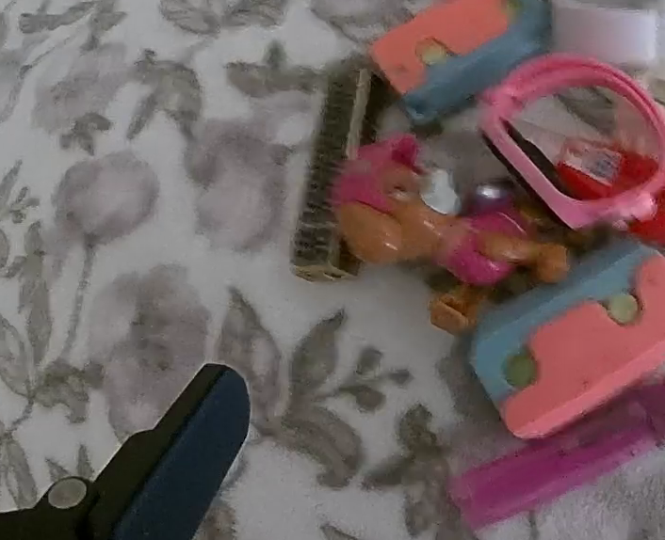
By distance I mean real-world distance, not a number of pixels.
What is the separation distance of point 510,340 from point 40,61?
317 mm

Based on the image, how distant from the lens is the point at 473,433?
0.605ft

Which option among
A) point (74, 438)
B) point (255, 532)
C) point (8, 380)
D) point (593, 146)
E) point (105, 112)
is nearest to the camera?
point (593, 146)

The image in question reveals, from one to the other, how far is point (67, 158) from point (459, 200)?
0.210m

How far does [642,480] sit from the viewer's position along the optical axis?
0.161 meters

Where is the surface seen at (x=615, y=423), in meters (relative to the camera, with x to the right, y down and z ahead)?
(0.085, 0.051, 0.161)

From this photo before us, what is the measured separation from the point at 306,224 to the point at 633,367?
12.1 centimetres

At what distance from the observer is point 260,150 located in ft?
0.783

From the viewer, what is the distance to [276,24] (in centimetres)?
25.6

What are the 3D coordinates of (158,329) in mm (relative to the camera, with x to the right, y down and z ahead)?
(-73, 25, 233)

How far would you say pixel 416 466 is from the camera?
0.188 metres

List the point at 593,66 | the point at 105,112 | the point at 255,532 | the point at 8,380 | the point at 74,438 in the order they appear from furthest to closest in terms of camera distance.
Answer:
the point at 105,112 → the point at 8,380 → the point at 74,438 → the point at 255,532 → the point at 593,66

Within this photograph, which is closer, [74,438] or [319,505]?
[319,505]

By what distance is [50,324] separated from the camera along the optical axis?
0.833ft

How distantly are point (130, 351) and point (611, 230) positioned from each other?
0.640 feet

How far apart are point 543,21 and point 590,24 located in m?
0.029

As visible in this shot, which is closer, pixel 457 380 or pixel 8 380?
pixel 457 380

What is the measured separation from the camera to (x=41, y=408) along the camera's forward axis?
245 millimetres

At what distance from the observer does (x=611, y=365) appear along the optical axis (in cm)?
15.7

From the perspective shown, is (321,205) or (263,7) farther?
(263,7)

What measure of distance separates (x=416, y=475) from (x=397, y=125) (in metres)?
0.132

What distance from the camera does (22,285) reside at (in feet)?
0.876

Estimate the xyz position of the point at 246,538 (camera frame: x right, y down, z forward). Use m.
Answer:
(-0.037, 0.100, 0.200)
